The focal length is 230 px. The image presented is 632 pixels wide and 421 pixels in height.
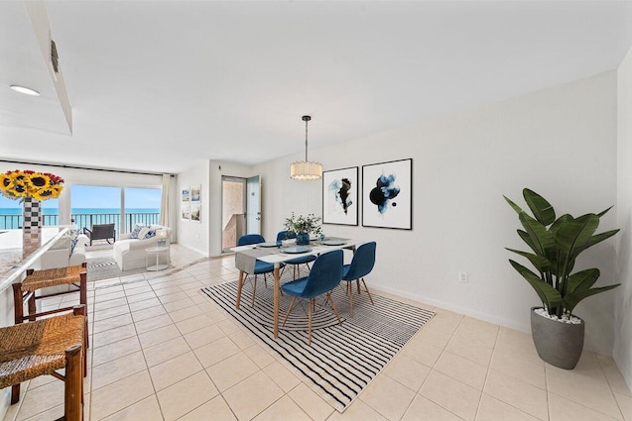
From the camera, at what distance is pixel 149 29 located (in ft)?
4.91

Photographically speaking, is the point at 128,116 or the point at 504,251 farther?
the point at 128,116

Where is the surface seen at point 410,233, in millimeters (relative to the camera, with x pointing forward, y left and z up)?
(3178, -1279, -311)

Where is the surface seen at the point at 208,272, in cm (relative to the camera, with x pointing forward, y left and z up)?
(436, 201, -117)

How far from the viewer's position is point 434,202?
2.96 meters

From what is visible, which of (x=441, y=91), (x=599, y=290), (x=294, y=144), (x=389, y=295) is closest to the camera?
(x=599, y=290)

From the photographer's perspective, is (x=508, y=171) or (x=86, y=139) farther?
(x=86, y=139)

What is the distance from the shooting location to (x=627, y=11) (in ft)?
4.53

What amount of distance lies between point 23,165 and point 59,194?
5.97 m

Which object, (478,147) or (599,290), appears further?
(478,147)

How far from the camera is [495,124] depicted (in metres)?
2.50

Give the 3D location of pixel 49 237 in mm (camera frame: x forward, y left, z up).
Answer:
(2043, 2348, -236)

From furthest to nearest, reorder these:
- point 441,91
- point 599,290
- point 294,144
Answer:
1. point 294,144
2. point 441,91
3. point 599,290

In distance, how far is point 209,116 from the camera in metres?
2.91

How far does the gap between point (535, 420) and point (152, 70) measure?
3.66m

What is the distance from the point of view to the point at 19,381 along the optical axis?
0.81 m

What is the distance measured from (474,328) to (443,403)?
1.21 meters

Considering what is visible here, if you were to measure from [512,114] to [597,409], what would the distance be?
7.98ft

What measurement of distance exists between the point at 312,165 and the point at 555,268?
248cm

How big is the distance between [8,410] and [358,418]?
2168 millimetres

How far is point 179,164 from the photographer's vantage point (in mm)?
6087

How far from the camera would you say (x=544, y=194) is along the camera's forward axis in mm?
2239

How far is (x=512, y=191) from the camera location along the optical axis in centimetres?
241
